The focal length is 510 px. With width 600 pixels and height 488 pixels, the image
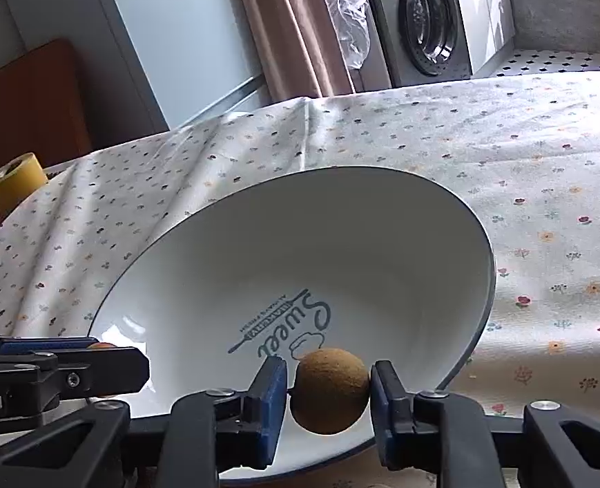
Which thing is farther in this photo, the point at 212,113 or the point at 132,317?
the point at 212,113

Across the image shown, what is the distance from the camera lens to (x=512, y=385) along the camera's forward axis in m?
0.20

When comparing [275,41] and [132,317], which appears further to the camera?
[275,41]

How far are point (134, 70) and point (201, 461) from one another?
1074 millimetres

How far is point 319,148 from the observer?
431 mm

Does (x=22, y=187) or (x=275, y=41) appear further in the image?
(x=275, y=41)

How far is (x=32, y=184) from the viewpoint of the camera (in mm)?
575

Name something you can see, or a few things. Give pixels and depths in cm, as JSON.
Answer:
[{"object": "brown kiwi-like fruit", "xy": [331, 390], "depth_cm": 13.2}]

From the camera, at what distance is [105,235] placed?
0.43 m

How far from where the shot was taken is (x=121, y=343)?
0.26 m

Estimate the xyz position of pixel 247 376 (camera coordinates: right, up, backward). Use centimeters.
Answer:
(-2.6, -6.4, -24.5)

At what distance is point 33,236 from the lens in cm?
48.7

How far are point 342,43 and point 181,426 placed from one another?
1503 mm

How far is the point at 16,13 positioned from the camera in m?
1.16

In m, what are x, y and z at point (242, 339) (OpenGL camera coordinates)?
(-0.030, -0.050, -0.267)

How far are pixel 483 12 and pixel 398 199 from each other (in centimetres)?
226.5

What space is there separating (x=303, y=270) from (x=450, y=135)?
0.18 metres

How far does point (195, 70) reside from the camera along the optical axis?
1.11 metres
